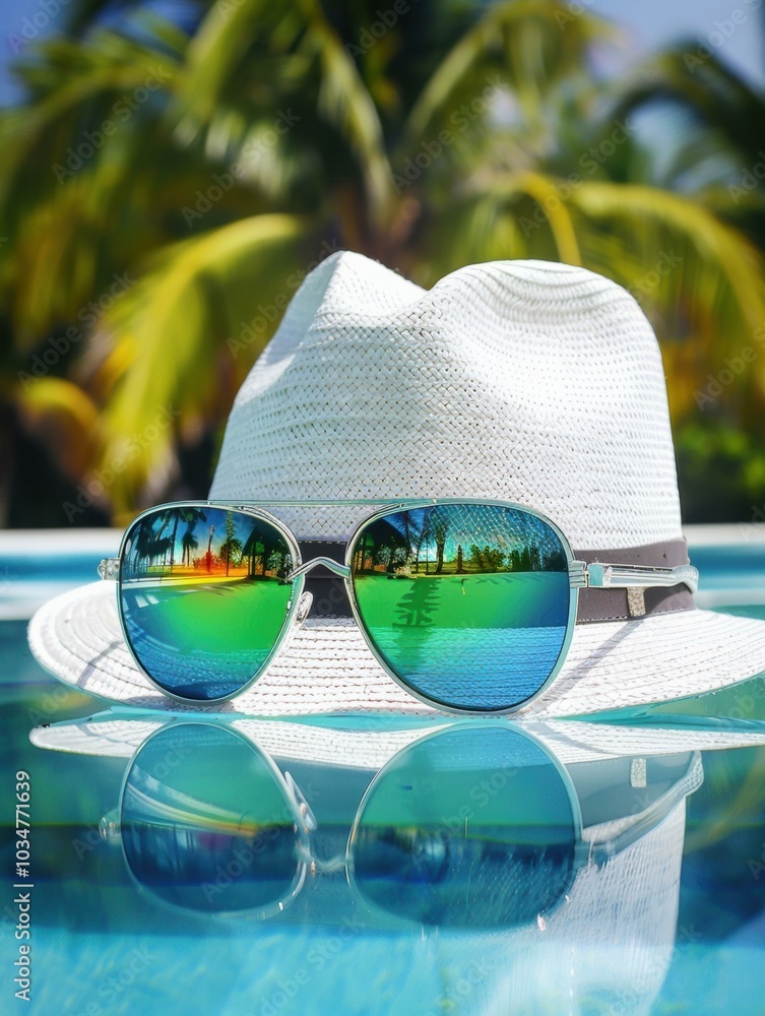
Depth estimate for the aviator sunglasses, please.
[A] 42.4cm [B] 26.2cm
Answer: A
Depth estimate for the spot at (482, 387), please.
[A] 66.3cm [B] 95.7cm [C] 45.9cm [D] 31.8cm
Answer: C
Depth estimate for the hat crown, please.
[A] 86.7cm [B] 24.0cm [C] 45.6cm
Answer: C
